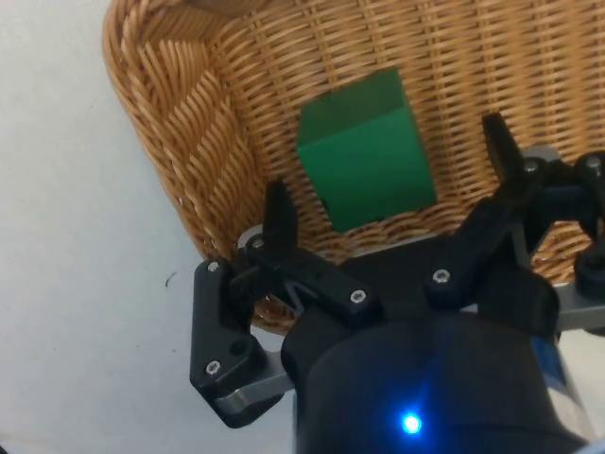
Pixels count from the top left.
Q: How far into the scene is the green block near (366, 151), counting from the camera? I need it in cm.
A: 24.8
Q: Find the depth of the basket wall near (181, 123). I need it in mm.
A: 260
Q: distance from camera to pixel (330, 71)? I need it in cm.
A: 28.2
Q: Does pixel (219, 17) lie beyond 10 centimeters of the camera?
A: Yes
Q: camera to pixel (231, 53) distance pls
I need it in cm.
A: 27.8
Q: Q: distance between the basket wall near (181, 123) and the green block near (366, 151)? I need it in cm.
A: 8.5
